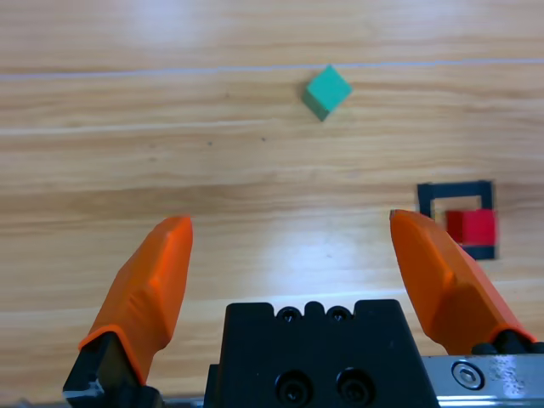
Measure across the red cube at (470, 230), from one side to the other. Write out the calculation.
Physical span ≈ 4.0 cm
Opposite edges: (470, 211), (470, 245)
Apparent span = 245 - 211 = 34 px
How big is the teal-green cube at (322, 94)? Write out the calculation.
Physical span ≈ 5.0 cm
Opposite edges: (309, 107), (342, 77)
Apparent span = √((342 - 309)² + (107 - 77)²) = 45 px
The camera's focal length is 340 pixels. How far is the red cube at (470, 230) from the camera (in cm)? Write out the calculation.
Depth = focal length × physical span / apparent span = 340 × 4.0 / 34 = 40.0 cm
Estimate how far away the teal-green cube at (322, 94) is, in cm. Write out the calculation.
Depth = focal length × physical span / apparent span = 340 × 5.0 / 45 = 37.8 cm
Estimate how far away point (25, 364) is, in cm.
39.4
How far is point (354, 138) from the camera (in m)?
0.419
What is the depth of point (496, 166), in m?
0.426
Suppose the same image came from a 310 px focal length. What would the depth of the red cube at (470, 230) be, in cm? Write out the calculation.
Depth = focal length × physical span / apparent span = 310 × 4.0 / 34 = 36.5 cm
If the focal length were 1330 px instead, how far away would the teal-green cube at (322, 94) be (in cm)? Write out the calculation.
Depth = focal length × physical span / apparent span = 1330 × 5.0 / 45 = 147.8 cm
